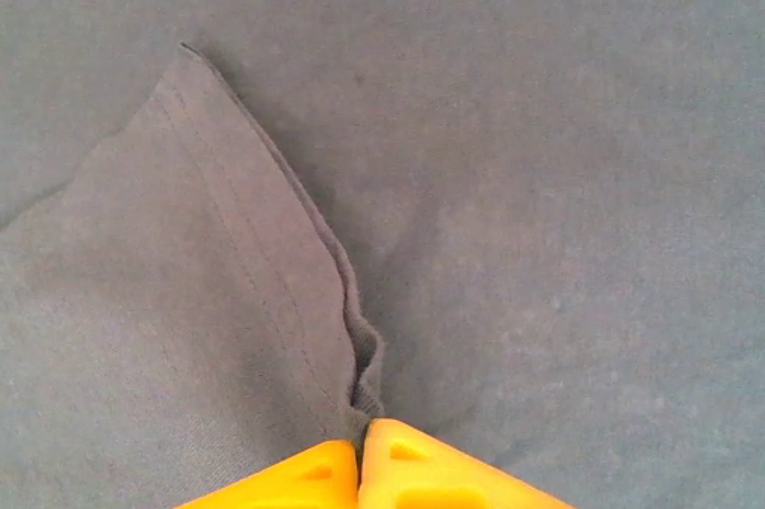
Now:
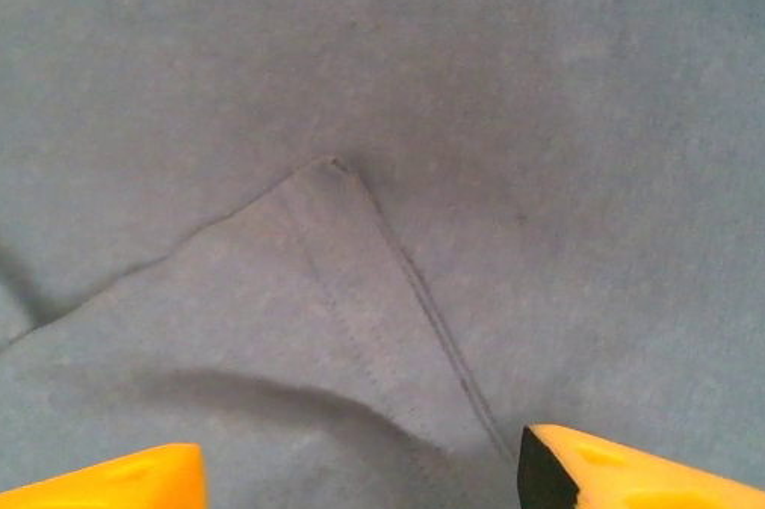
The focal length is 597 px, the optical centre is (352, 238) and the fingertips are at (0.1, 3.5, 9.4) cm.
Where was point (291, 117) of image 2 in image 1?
[153, 31]
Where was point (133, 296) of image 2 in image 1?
[48, 213]
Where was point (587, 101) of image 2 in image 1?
out of view
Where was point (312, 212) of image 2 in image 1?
[183, 110]
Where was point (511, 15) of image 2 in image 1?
out of view
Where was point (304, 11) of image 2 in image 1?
out of view
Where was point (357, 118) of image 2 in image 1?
[207, 21]
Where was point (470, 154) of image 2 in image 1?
[305, 32]
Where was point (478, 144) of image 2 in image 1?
[309, 21]
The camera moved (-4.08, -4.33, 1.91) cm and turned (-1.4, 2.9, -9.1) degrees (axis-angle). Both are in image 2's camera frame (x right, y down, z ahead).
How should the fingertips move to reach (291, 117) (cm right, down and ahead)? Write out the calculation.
Match in image 1: (153, 31)
Lens distortion: small
With the camera's turn undone = (153, 31) rotated by (1.4, -2.9, 9.1) degrees = (155, -21)
Disparity in y = -21 - 117 = -138 px
Pixels from centre = -21 - 238 = -259 px
Depth = (focal length × move down - pixels from centre × move ahead) / disparity = (597 × (-4.33) - (-259) × 1.91) / (-138) = (-2585.01 - (-494.69)) / (-138) = -2090.32 / (-138) = 15.1 cm
Right of the camera = (x - centre x) × depth / focal length = (291 - 352) × 15.1 / 597 = -1.5 cm
Down from the camera = (y - centre y) × depth / focal length = (117 - 238) × 15.1 / 597 = -3.1 cm
From the fingertips = (right, down, depth) - fingertips = (-1.5, -3.1, 15.1) - (0.1, 3.5, 9.4) = (-1.6, -6.6, 5.7) cm
Between the fingers? no
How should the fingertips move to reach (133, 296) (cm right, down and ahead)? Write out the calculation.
Match in image 1: (48, 213)
Lens distortion: small
With the camera's turn undone = (48, 213) rotated by (1.4, -2.9, 9.1) degrees = (18, 146)
Disparity in y = 146 - 296 = -150 px
Pixels from centre = 146 - 238 = -92 px
Depth = (focal length × move down - pixels from centre × move ahead) / disparity = (597 × (-4.33) - (-92) × 1.91) / (-150) = (-2585.01 - (-175.72)) / (-150) = -2409.29 / (-150) = 16.1 cm
Right of the camera = (x - centre x) × depth / focal length = (133 - 352) × 16.1 / 597 = -5.9 cm
Down from the camera = (y - centre y) × depth / focal length = (296 - 238) × 16.1 / 597 = 1.6 cm
From the fingertips = (right, down, depth) - fingertips = (-5.9, 1.6, 16.1) - (0.1, 3.5, 9.4) = (-6.0, -1.9, 6.7) cm
Between the fingers? no
